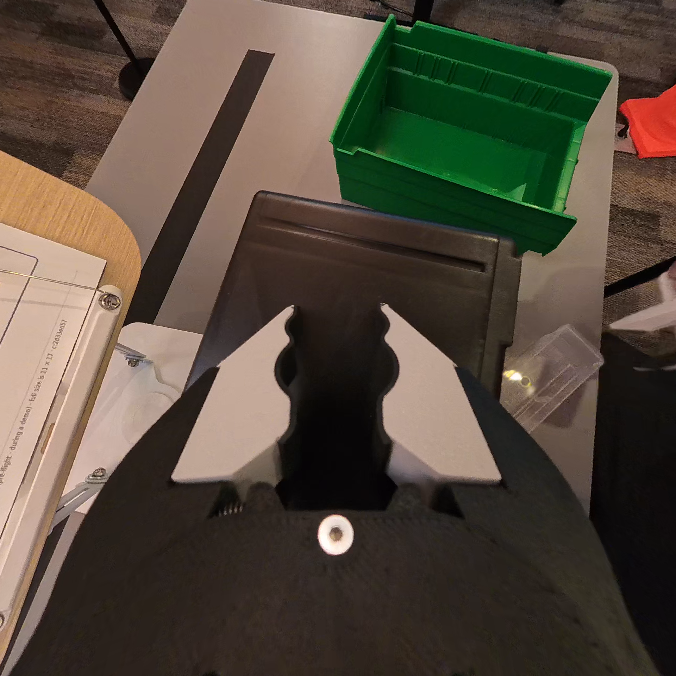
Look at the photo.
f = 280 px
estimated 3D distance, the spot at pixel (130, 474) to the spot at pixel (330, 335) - 10.3 cm
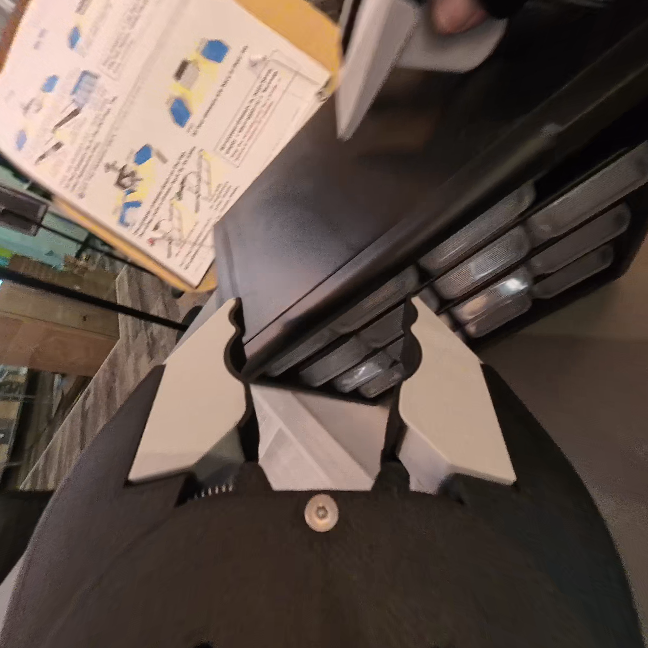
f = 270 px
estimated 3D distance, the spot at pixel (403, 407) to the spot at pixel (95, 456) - 7.5 cm
